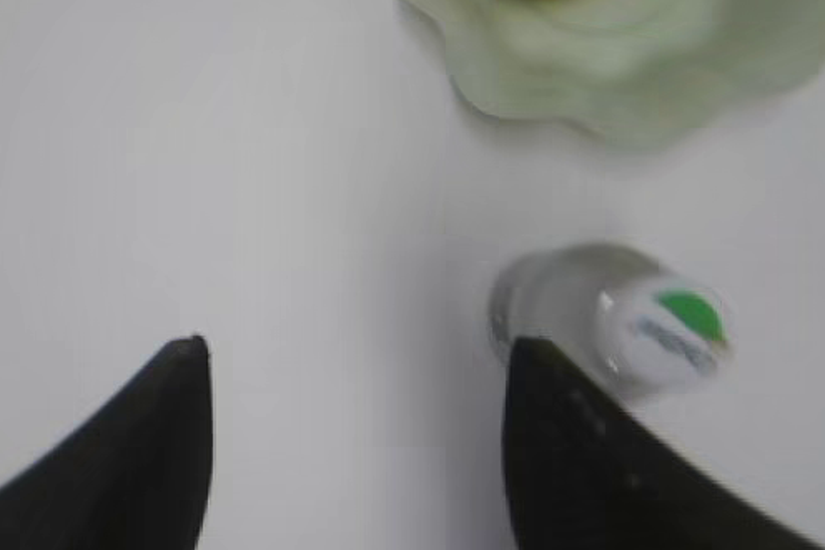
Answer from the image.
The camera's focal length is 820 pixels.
In gripper-forward terms, how far away is the pale green translucent plate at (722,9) from the tips?
[a] 9.0 centimeters
[b] 5.0 centimeters
[c] 16.2 centimeters
[d] 29.3 centimeters

d

which direction should the robot hand go, and how much, to face the pale green translucent plate straight on
[a] left: 17.6 centimeters and up: 1.1 centimeters
[b] right: 17.6 centimeters and up: 1.1 centimeters

b

For alignment with the bottle, would you move the gripper left or right?
[a] left
[b] right

b

Would the gripper still be short of the bottle after advancing 4.3 centimeters in the direction it points?
[a] No
[b] Yes

b

